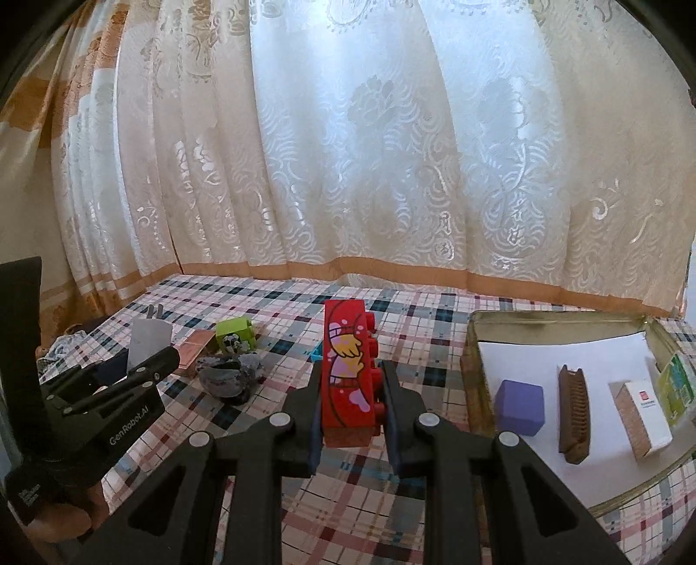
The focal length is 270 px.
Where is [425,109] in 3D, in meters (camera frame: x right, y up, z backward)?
(0.084, 0.216, -0.239)

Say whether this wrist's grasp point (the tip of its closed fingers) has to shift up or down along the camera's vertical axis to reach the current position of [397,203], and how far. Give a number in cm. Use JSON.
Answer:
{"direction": "up", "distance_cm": 16.3}

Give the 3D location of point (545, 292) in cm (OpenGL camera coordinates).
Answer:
(27.8, 1.0, -30.9)

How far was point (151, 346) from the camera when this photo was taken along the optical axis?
15.7 centimetres

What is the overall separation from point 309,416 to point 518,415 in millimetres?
157

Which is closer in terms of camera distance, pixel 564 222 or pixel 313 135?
pixel 564 222

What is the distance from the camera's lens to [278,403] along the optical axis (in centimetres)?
22.0

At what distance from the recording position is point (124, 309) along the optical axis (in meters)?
0.413

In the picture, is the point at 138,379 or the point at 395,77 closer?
the point at 138,379

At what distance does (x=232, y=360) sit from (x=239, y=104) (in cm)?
36.1

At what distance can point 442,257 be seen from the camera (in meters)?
0.346

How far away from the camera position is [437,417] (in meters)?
0.077

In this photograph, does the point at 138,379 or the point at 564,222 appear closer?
the point at 138,379

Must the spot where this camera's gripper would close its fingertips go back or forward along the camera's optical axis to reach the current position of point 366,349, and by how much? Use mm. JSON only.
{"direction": "back", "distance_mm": 22}

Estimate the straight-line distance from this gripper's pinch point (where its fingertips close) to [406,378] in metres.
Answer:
0.124

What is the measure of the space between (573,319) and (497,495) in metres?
0.263

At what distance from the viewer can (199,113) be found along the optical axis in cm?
32.2

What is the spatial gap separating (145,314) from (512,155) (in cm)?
62.0

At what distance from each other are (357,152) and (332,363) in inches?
12.64

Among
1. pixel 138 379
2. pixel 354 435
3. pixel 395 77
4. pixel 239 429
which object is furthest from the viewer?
pixel 395 77

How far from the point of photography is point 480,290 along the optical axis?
0.349 meters

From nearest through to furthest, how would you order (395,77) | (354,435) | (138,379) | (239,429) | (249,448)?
1. (249,448)
2. (354,435)
3. (138,379)
4. (239,429)
5. (395,77)

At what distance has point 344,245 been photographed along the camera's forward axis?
1.332 ft

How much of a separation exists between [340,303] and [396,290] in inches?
10.45

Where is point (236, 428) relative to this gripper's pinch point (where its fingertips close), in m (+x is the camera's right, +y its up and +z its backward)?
(-0.098, -0.073, -0.064)

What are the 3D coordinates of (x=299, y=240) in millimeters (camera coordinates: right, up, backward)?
(-77, 89, -391)

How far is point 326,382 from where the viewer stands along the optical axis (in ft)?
0.316
